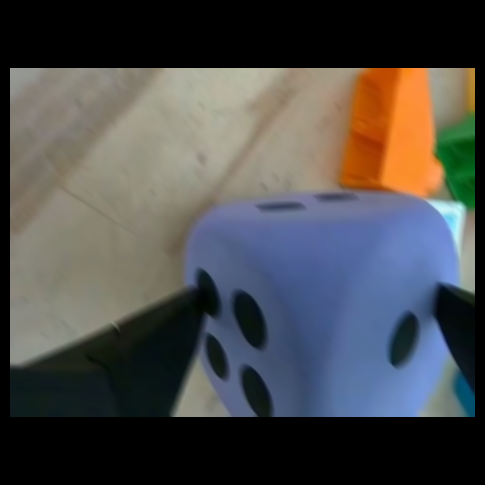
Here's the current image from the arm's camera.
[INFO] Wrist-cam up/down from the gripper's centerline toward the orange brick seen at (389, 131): Up.
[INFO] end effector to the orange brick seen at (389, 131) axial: 6.5 cm.
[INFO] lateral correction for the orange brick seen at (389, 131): Right.
